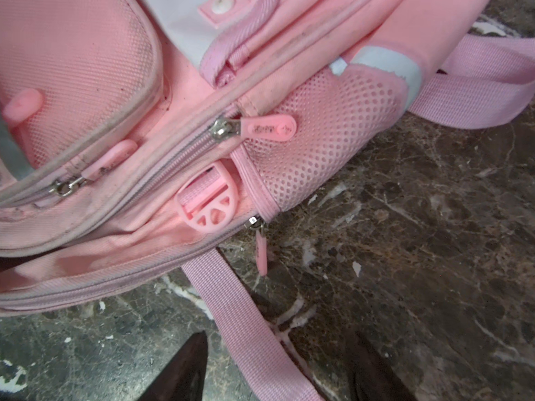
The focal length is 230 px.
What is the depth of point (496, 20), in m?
0.174
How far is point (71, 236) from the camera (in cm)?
12.6
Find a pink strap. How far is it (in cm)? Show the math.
Position in the image: (285, 391)
Endpoints: (230, 354), (269, 327)
Apparent size = √((269 − 230)² + (354 − 327)²) = 47 px
Real size ≈ 2.7 cm
Distance from the camera = focal length × real size / apparent size = 230 × 2.7 / 47 = 13.2 cm
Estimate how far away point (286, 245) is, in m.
0.152
